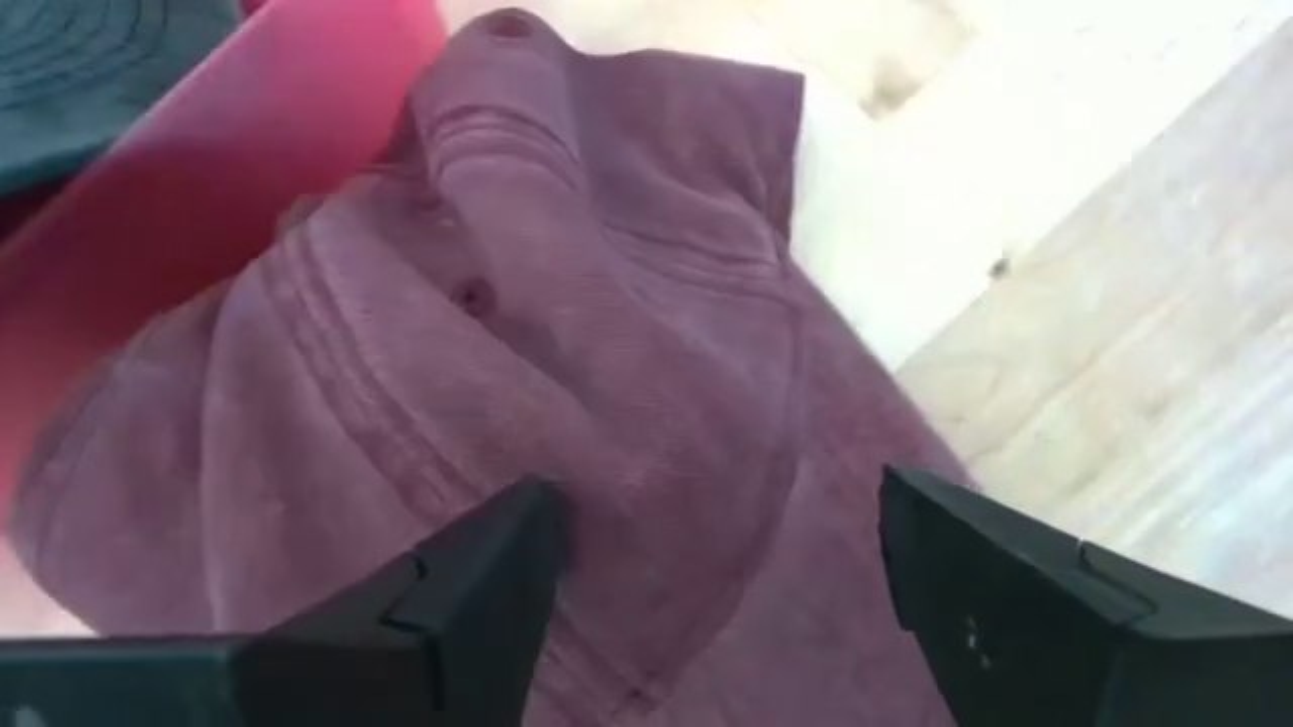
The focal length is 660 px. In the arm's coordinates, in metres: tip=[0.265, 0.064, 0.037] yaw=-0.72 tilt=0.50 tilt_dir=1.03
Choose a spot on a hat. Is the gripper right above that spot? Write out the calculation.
Hat: pixel (95, 53)
Where the gripper would land: (712, 484)
Gap right in the picture: about -0.123 m
Gap up in the picture: about 0.086 m
Picture right, in the arm's axes = (cos(yaw), sin(yaw)) = (cos(-0.72), sin(-0.72)) = (0.752, -0.659)
Picture up, in the arm's axes = (-sin(yaw), cos(yaw)) = (0.659, 0.752)
Move = gap right * picture right + gap up * picture up = -0.123 * (0.752, -0.659) + 0.086 * (0.659, 0.752) = (-0.036, 0.146) m
New position = tip + move = (0.265, 0.064) + (-0.036, 0.146) = (0.229, 0.210) m
Distance to move = sqrt((-0.036)^2 + 0.146^2) = 0.150 m
Lined up (within 0.02 m)? 0.150 >= 0.02, so no
